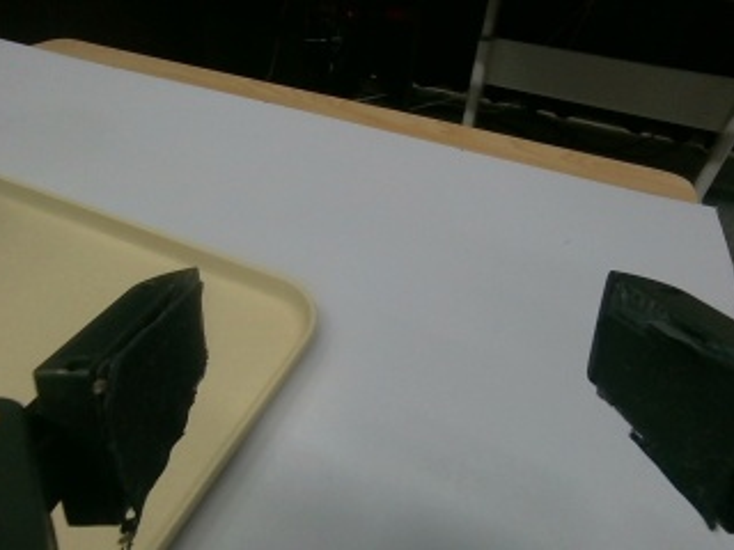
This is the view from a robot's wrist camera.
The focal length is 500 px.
### Distance of the spot at pixel column 517, row 202 from the lens, in cm?
37.8 cm

### Distance of the spot at pixel column 384, row 234 from the lens, in cm?
33.4 cm

### Distance of the spot at pixel column 643, row 505 from the lens, in cm?
20.6 cm

